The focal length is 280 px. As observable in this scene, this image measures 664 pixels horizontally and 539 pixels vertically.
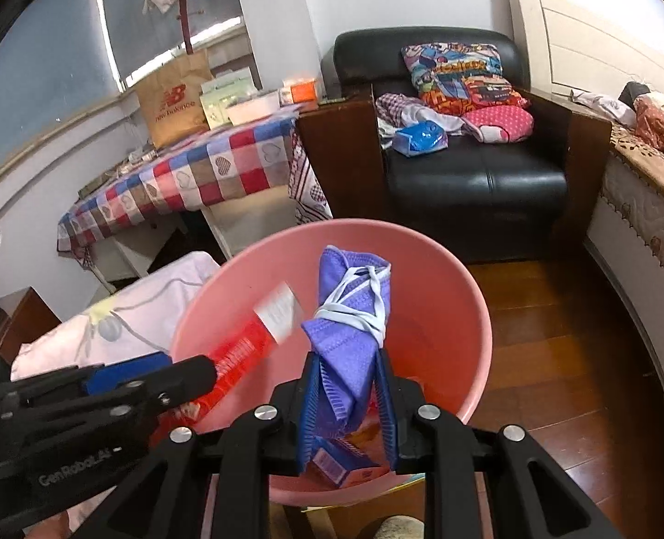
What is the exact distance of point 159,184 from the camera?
31.01 inches

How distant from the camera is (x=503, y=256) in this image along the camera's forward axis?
2.702 feet

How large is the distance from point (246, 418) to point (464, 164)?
30.58 inches

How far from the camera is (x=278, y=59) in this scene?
3.295 feet

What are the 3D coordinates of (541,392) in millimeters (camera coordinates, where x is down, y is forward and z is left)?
(298, 513, -517)

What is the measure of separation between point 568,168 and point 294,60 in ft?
3.751

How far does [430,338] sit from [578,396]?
24.37 inches

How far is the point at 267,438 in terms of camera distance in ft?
0.231

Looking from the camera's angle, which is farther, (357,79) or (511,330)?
(357,79)

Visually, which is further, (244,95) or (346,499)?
(244,95)

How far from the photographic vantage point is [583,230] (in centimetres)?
68.5

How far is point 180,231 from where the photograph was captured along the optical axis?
1494 mm

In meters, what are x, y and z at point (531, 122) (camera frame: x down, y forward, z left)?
(-0.481, 0.646, -0.619)

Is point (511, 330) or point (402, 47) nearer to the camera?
point (511, 330)

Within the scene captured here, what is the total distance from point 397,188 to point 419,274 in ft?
1.662

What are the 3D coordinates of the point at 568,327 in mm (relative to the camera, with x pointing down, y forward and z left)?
(161, 608, -694)

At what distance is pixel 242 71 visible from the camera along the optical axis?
2.939ft

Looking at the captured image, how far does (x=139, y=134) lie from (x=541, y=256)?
2.342 metres

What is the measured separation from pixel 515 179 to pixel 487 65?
20.95 inches

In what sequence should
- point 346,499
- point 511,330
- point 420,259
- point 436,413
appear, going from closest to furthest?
point 436,413
point 346,499
point 420,259
point 511,330

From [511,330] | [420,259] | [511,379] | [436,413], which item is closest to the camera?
[436,413]

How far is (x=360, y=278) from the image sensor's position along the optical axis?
0.482 ft

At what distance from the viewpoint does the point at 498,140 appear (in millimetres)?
699
